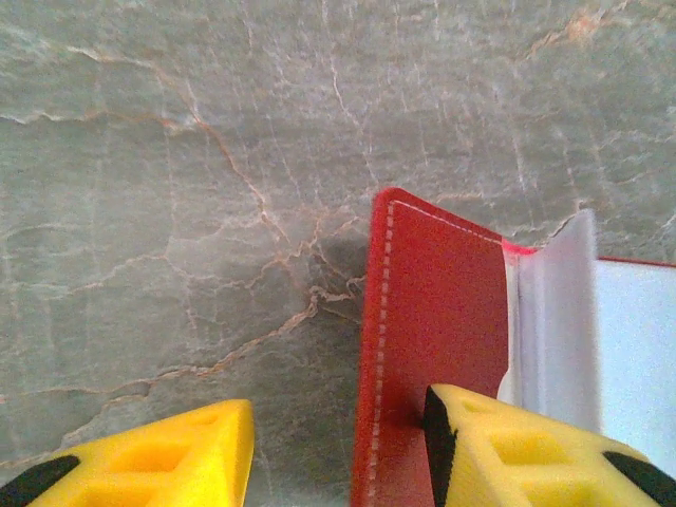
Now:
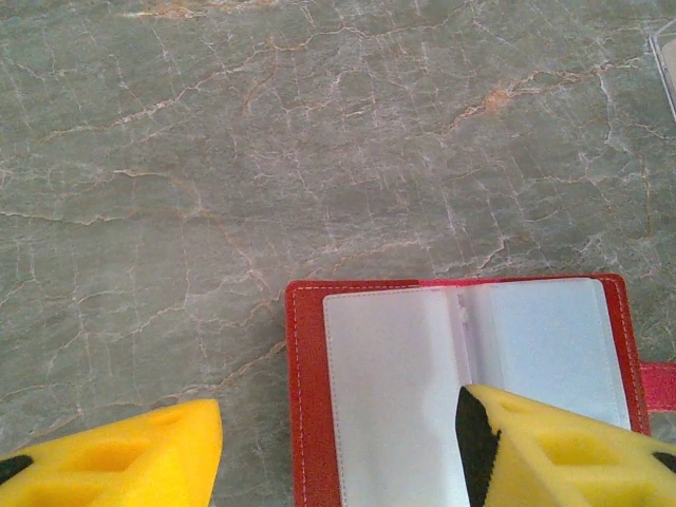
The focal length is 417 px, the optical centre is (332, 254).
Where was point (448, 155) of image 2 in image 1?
[522, 90]
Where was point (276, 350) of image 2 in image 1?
[293, 323]
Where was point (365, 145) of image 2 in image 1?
[423, 61]
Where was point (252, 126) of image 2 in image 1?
[276, 13]
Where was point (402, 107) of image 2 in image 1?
[471, 19]
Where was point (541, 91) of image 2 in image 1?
[633, 24]
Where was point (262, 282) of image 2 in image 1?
[278, 230]
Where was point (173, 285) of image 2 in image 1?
[152, 224]
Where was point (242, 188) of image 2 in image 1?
[257, 97]
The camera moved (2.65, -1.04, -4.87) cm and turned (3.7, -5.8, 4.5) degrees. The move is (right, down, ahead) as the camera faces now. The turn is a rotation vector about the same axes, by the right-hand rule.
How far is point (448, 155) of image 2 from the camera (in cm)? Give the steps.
Match in image 1: (522, 90)
Lens distortion: small
Without the rotation = (522, 90) rotated by (-3.7, 5.8, -4.5) degrees = (557, 97)
Shift in x = 557 - 448 = 109 px
Pixels from centre = 557 - 332 = 225 px
Depth = (focal length * move right - pixels from centre * move ahead) / shift = (417 * 2.65 - 225 * (-4.87)) / 109 = (1105.05 - (-1095.75)) / 109 = 2200.8 / 109 = 20.2 cm
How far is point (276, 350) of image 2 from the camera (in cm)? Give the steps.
Match in image 1: (293, 323)
Lens distortion: small
Without the rotation = (293, 323) rotated by (-3.7, 5.8, -4.5) degrees = (342, 352)
Shift in x = 342 - 276 = 66 px
Pixels from centre = 342 - 332 = 10 px
Depth = (focal length * move right - pixels from centre * move ahead) / shift = (417 * 2.65 - 10 * (-4.87)) / 66 = (1105.05 - (-48.7)) / 66 = 1153.75 / 66 = 17.5 cm
